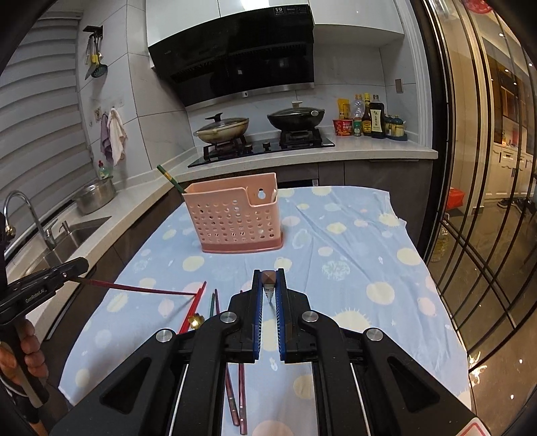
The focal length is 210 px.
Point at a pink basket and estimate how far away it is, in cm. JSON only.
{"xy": [234, 212], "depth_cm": 39.0}
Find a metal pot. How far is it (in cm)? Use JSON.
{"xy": [295, 118], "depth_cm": 93.9}
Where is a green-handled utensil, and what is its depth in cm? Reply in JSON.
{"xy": [174, 182], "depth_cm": 36.4}
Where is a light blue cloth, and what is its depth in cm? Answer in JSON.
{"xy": [347, 252], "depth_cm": 38.5}
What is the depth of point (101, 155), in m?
0.864
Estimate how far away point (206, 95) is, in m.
1.144
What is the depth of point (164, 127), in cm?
102.8
